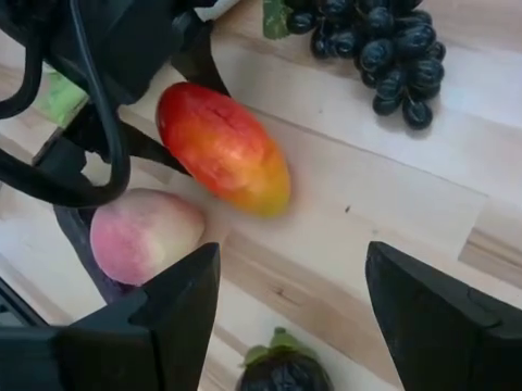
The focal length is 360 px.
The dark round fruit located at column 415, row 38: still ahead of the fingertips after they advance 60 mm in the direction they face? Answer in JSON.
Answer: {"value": true}
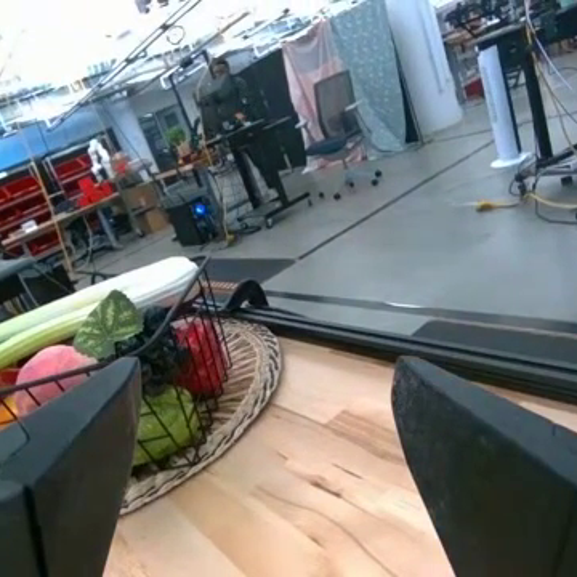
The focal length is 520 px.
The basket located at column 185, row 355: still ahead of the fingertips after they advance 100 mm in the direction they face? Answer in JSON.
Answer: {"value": true}
